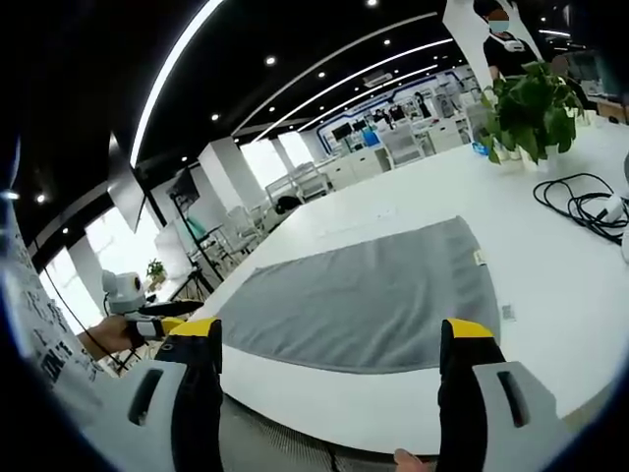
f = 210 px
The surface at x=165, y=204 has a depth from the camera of 396 cm.
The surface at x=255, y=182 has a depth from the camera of 481 cm.
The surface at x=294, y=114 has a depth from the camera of 540 cm.
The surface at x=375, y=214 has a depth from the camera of 68 cm.
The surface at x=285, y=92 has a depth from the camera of 414 cm.
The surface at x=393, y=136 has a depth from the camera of 258 cm.
